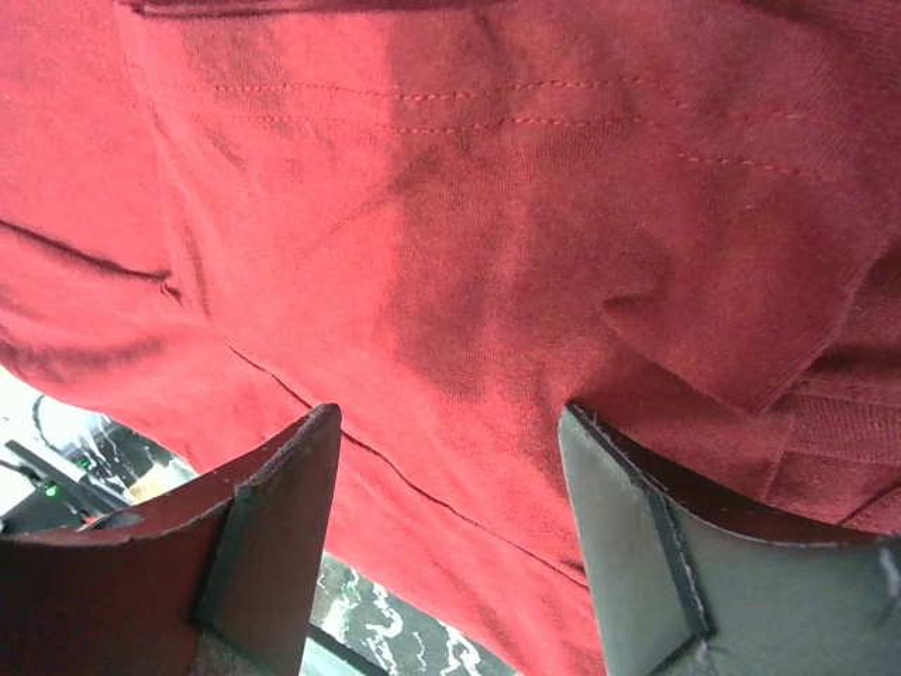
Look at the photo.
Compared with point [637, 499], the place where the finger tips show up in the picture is higher.
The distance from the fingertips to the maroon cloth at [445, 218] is 5.2 cm.
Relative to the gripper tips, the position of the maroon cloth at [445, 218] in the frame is higher.
